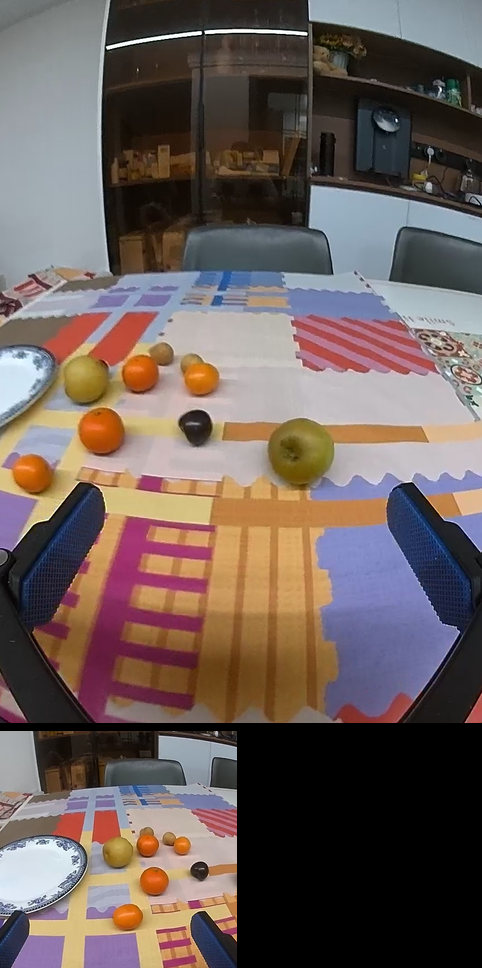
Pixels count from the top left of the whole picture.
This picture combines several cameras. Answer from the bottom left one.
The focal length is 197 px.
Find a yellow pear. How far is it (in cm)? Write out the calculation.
Pixel: (118, 851)
Edge pixels: (102, 853), (133, 850)
Span in pixels = √((133 − 102)² + (853 − 850)²) = 31 px
Physical span ≈ 4.9 cm
Distance from the camera = focal length × physical span ÷ span in pixels = 197 × 4.9 ÷ 31 = 31.1 cm
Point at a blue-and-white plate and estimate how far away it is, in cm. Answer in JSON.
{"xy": [29, 874], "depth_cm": 31.3}
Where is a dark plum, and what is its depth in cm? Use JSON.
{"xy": [199, 870], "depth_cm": 27.8}
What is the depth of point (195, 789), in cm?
72.5
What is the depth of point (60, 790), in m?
1.40
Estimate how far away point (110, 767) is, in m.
0.76
